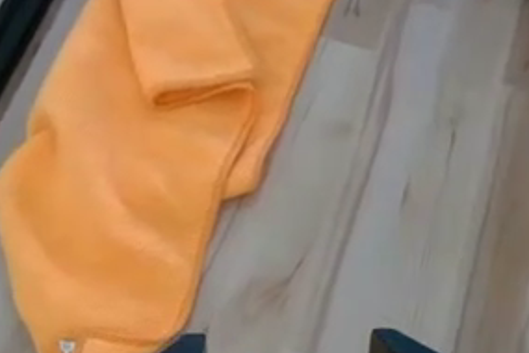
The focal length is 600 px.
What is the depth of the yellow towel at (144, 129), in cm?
36.8
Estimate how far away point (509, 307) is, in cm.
36.0
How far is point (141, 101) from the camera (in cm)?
38.3
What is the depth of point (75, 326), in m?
0.333
